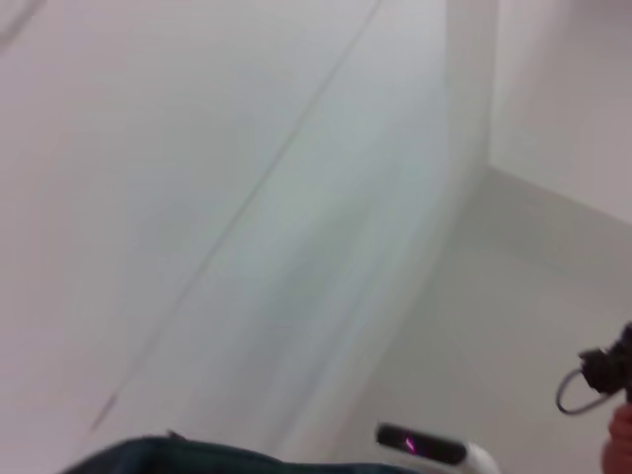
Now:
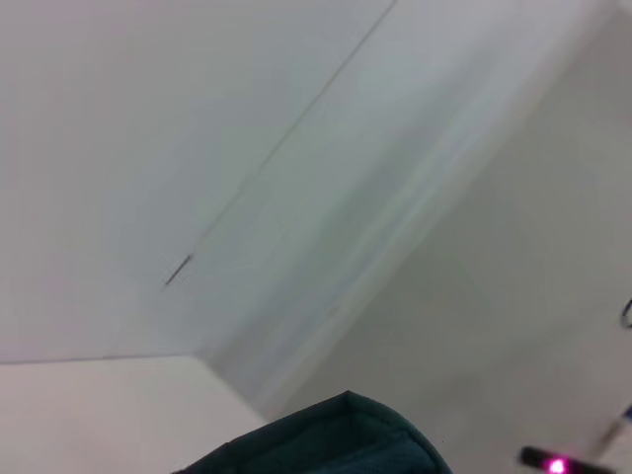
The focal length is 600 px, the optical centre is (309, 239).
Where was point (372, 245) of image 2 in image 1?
[304, 397]
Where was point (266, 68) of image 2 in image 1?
[171, 221]
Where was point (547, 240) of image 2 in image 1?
[470, 380]
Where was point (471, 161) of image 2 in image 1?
[385, 312]
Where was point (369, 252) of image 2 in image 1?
[302, 405]
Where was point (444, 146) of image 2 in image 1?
[352, 296]
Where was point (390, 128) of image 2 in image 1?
[294, 276]
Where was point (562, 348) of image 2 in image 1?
out of view
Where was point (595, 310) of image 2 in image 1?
[529, 442]
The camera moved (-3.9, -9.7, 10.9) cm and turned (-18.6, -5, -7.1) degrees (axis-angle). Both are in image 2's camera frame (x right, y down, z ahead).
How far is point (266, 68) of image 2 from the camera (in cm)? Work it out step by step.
Same point in image 1: (171, 221)
Lens distortion: small
With the camera's turn undone = (171, 221) rotated by (18.6, 5, 7.1) degrees = (234, 4)
Parallax in y = 4 − 68 = -64 px
Pixels from centre = 4 − 239 = -235 px
Depth = (focal length × move down − pixels from centre × move ahead) / parallax = (600 × (-9.7) − (-235) × 10.9) / (-64) = (-5820 − (-2561.5)) / (-64) = -3258.5 / (-64) = 50.9 cm
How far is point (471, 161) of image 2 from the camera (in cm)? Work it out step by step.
Same point in image 1: (385, 312)
Lens distortion: small
With the camera's turn undone = (385, 312) rotated by (18.6, 5, 7.1) degrees = (443, 128)
Parallax in y = 128 − 161 = -33 px
Pixels from centre = 128 − 239 = -111 px
Depth = (focal length × move down − pixels from centre × move ahead) / parallax = (600 × (-9.7) − (-111) × 10.9) / (-33) = (-5820 − (-1209.9)) / (-33) = -4610.1 / (-33) = 139.7 cm
